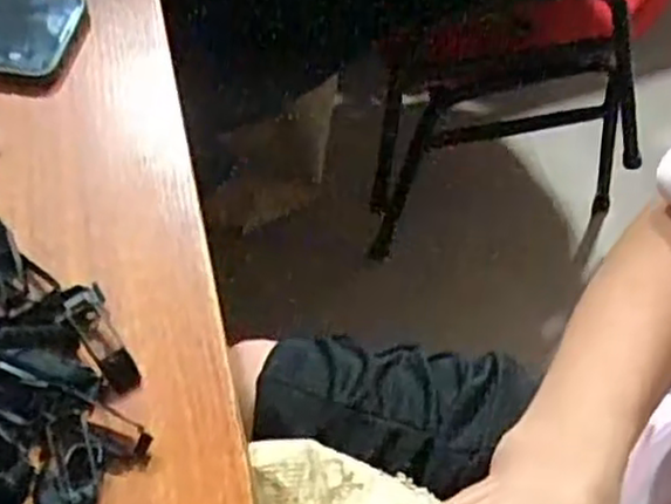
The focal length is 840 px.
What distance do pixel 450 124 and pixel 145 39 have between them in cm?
52.1

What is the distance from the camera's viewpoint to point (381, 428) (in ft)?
1.730

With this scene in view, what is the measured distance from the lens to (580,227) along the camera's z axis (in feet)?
3.922

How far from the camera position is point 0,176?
50.0 centimetres

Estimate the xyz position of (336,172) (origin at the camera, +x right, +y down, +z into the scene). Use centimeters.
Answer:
(0.3, -10.2, 108.1)

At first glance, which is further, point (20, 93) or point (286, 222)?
point (286, 222)

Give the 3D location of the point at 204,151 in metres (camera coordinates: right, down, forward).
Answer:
(-0.162, -0.125, 1.052)

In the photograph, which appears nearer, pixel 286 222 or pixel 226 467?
pixel 226 467

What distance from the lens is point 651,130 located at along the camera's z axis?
1257mm

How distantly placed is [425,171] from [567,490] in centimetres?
80.5

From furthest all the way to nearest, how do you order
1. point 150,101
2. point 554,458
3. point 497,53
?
1. point 497,53
2. point 150,101
3. point 554,458

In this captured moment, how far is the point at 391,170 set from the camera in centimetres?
106.7

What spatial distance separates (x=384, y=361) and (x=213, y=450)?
0.185 meters

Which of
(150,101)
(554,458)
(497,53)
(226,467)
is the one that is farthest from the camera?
(497,53)

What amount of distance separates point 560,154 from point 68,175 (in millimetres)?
728

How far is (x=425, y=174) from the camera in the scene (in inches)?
42.63

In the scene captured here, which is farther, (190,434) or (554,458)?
(190,434)

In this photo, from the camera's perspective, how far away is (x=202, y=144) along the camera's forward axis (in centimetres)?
103.7

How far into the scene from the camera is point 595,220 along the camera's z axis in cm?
121.1

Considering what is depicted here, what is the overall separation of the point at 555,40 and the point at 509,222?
0.331 metres

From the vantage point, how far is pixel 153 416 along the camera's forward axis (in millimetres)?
422

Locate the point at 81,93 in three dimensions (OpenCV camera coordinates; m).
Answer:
(-0.159, -0.100, 0.539)

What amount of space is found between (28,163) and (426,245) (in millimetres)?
750
